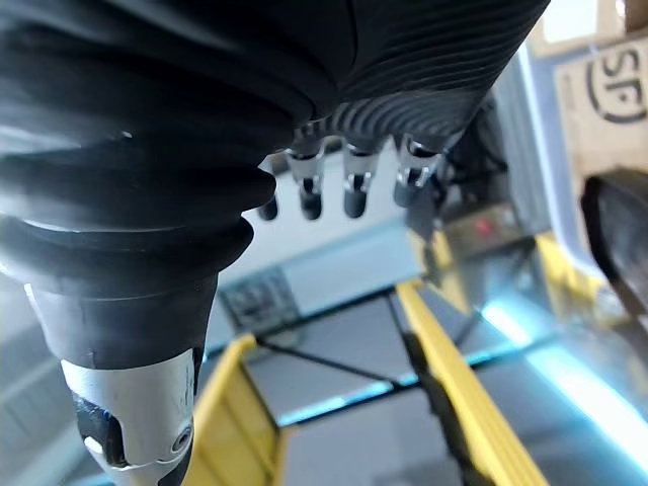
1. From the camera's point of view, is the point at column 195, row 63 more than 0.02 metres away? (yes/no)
Yes
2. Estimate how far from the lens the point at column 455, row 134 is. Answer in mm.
111
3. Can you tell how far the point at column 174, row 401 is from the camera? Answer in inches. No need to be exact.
3
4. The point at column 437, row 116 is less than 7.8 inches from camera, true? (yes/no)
Yes
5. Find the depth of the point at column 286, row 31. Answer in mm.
55
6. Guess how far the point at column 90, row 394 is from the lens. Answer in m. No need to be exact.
0.08
